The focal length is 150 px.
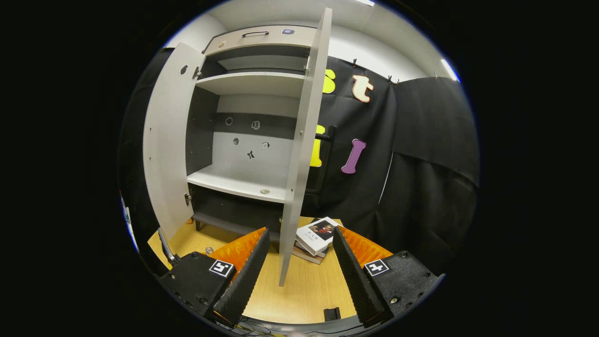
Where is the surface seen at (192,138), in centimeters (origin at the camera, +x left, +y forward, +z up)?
(45.0, 46.6, 15.8)

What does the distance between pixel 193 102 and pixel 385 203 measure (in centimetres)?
143.3

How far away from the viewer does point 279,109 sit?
1.876ft

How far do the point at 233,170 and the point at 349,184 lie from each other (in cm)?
83.3

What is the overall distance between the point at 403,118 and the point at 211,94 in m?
1.274

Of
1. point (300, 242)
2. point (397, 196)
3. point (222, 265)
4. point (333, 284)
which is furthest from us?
point (397, 196)

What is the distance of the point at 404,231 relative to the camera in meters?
0.735

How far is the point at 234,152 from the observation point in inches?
24.84

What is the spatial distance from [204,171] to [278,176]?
1.174ft

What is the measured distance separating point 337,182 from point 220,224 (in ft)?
2.825

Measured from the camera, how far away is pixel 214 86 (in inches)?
14.92

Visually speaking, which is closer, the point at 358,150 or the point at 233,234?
the point at 233,234

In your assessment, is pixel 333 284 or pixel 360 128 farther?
pixel 360 128

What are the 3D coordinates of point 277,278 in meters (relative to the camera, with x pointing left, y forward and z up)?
(0.084, 0.381, -0.470)

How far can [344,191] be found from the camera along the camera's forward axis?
108.9 cm

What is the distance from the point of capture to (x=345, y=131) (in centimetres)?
96.9

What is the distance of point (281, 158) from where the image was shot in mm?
638

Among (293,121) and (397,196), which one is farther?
(397,196)

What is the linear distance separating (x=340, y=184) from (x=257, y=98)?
2.884 ft

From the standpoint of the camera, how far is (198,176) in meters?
0.488

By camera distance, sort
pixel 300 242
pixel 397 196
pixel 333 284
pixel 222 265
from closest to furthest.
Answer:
pixel 222 265 < pixel 333 284 < pixel 300 242 < pixel 397 196

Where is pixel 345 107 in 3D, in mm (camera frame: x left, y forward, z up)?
(-329, 920, 510)

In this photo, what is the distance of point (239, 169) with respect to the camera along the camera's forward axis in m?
0.654
